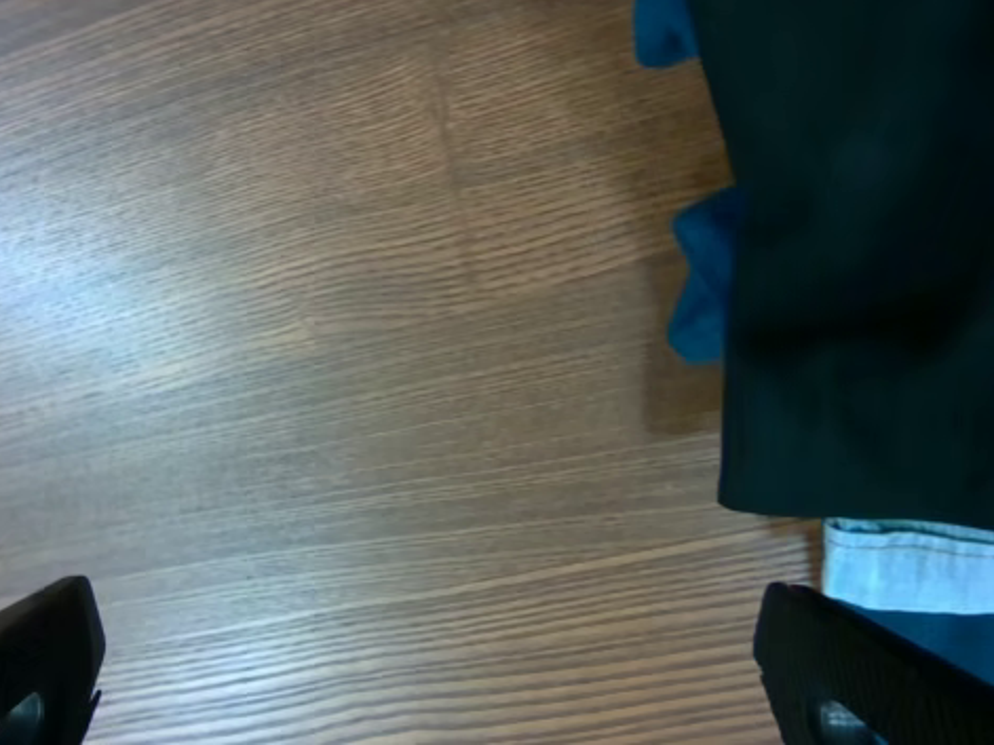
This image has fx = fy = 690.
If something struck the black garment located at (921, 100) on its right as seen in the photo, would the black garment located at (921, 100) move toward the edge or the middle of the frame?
The middle
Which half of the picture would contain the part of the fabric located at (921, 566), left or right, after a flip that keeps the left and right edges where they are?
Right
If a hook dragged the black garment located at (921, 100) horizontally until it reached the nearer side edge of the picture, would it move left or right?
Right
